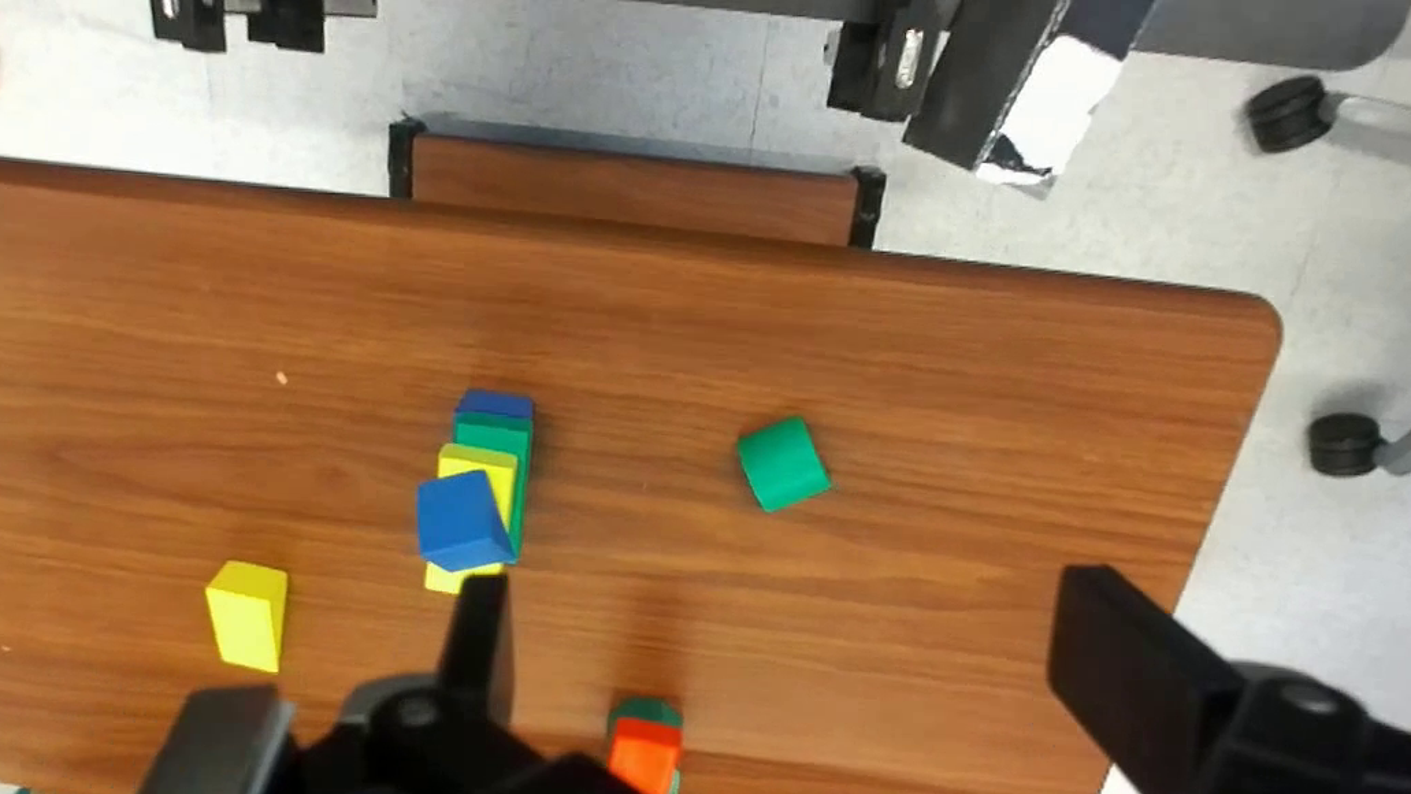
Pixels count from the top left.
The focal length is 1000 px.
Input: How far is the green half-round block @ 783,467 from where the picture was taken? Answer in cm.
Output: It's roughly 41.9 cm from the lens.
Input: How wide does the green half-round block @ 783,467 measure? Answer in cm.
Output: Around 3.1 cm across.
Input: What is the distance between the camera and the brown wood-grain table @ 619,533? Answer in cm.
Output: Approximately 46.2 cm.
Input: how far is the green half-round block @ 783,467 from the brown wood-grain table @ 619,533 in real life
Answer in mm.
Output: Around 86 mm.
